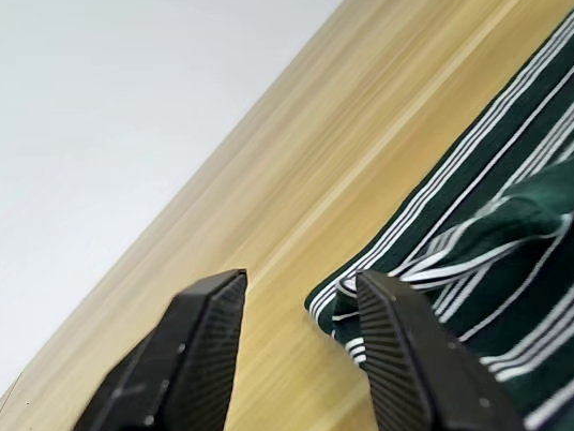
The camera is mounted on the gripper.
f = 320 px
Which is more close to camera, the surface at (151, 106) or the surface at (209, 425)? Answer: surface at (209, 425)
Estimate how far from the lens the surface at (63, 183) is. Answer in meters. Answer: 0.534
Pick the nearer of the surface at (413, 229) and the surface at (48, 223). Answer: surface at (413, 229)
